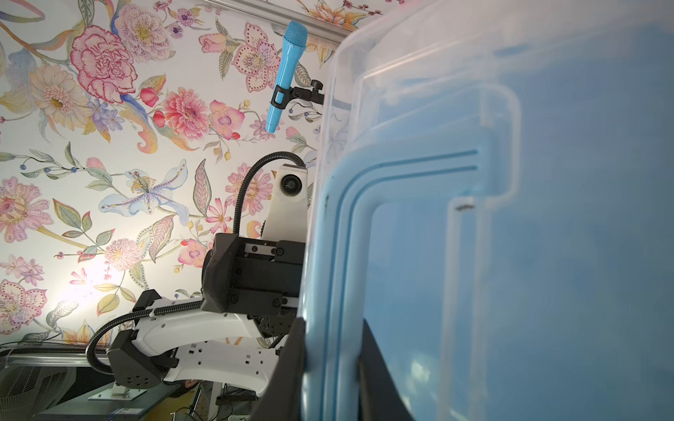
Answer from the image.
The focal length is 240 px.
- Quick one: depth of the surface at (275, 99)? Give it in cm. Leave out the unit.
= 54.9
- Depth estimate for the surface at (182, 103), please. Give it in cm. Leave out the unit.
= 66.7
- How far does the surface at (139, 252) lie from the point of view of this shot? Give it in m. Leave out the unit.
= 0.721
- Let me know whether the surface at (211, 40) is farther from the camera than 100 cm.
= no
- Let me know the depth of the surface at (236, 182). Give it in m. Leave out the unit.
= 0.736
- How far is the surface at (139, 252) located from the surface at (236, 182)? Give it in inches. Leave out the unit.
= 13.9
